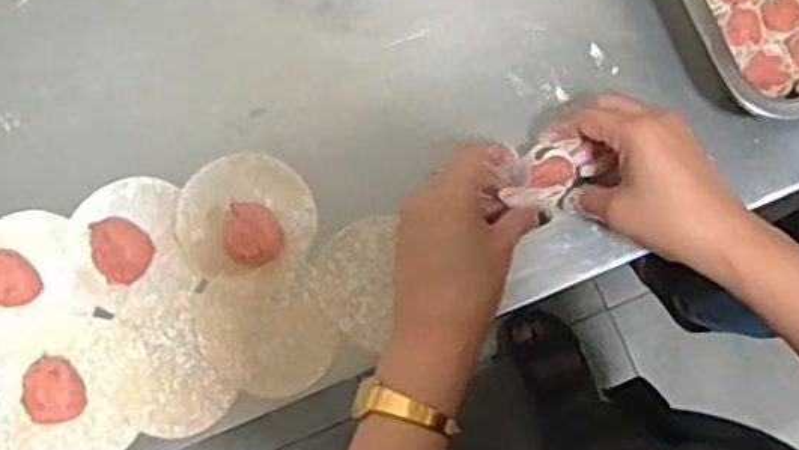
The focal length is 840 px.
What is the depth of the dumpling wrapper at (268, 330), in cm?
51.3
